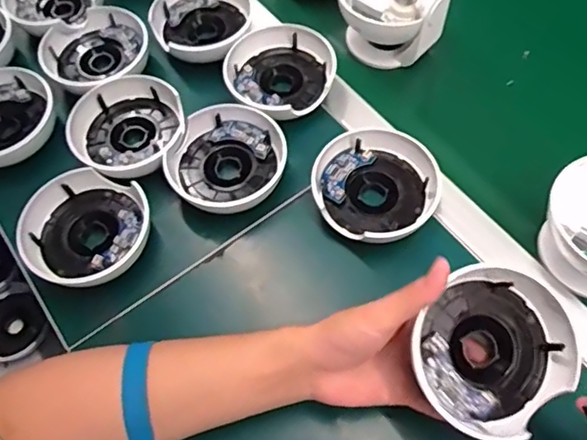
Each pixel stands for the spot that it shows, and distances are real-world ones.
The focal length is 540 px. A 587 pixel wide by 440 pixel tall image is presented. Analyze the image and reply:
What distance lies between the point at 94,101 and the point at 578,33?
67.2 centimetres

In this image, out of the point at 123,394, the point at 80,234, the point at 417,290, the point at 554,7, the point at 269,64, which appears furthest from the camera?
the point at 554,7

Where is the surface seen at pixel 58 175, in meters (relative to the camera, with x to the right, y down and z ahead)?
(-0.223, -0.043, 0.517)

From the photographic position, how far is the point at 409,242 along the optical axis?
501 mm

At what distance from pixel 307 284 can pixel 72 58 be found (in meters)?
0.387

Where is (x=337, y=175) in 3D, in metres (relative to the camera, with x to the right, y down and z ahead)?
(0.043, -0.044, 0.530)

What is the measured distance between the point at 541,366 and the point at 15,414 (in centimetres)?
38.1

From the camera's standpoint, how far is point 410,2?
554 millimetres

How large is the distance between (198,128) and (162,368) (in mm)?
253

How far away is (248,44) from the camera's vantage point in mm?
605

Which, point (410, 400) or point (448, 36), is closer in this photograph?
point (410, 400)

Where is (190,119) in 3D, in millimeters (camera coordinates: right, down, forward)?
(-104, -103, 552)

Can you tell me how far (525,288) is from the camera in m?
0.388

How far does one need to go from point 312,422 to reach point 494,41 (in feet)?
2.121

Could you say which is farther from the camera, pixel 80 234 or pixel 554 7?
pixel 554 7

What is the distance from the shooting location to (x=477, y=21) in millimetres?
819

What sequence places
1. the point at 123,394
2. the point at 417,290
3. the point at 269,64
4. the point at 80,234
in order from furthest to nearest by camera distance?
1. the point at 269,64
2. the point at 80,234
3. the point at 123,394
4. the point at 417,290

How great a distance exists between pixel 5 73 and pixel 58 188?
166 millimetres

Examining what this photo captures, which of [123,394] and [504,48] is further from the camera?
[504,48]

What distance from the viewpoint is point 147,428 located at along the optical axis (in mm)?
411

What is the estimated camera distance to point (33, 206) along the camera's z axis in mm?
509

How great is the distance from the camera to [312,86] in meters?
0.590

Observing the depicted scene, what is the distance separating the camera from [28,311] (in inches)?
31.95
